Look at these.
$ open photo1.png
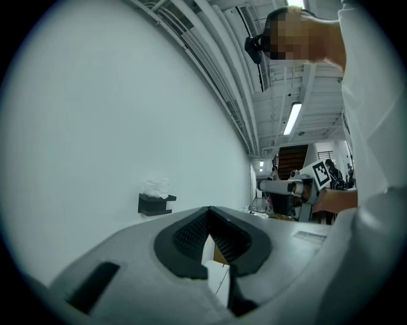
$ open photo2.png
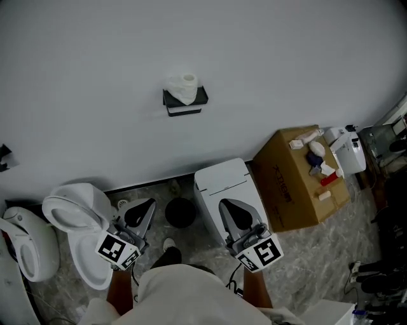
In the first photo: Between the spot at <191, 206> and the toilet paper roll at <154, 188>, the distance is 41 centimetres.
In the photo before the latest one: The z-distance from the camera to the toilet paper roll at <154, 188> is 40 centimetres.
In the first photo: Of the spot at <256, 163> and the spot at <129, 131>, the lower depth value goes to the spot at <129, 131>.
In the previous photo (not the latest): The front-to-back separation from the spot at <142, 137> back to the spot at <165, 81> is 13 centimetres.
